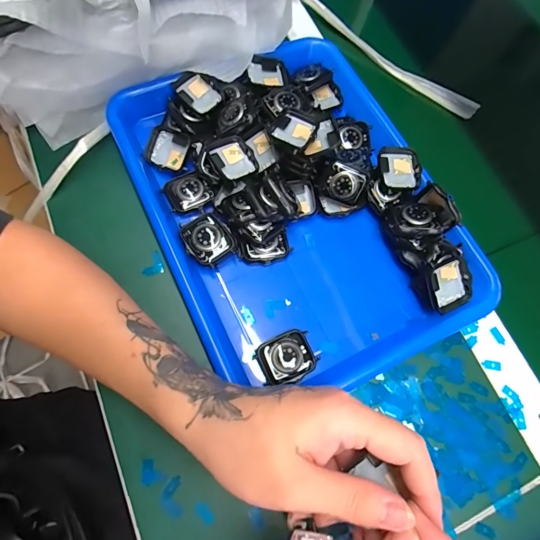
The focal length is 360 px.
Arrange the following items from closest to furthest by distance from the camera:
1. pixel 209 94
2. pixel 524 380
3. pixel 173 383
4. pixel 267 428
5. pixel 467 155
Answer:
pixel 267 428 → pixel 173 383 → pixel 524 380 → pixel 209 94 → pixel 467 155

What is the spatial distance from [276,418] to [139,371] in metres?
0.086

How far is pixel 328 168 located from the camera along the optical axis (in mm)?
328

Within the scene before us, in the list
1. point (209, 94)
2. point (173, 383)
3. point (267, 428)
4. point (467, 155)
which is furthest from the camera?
point (467, 155)

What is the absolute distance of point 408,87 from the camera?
0.424 meters

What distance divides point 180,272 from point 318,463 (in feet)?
0.621

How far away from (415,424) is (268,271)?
17.6 cm

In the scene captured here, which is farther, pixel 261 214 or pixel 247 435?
pixel 261 214

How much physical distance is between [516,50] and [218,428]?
2.693 m

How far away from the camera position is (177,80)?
352 mm

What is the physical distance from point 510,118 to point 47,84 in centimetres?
210.2

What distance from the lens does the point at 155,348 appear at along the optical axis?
0.220m

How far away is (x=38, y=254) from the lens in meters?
0.248

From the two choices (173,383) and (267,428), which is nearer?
(267,428)

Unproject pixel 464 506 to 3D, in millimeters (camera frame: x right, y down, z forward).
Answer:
(149, 182, 279)

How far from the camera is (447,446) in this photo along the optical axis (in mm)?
291

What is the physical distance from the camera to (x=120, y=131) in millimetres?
354

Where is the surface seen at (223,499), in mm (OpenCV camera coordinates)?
(-34, 168, 266)

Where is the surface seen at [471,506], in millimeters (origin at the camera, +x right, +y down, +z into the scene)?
(155, 182, 279)

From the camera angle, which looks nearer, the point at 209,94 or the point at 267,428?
the point at 267,428

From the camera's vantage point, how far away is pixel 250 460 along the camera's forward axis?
0.596 feet

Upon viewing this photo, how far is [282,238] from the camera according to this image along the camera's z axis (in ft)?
1.065

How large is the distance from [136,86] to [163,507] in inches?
14.25
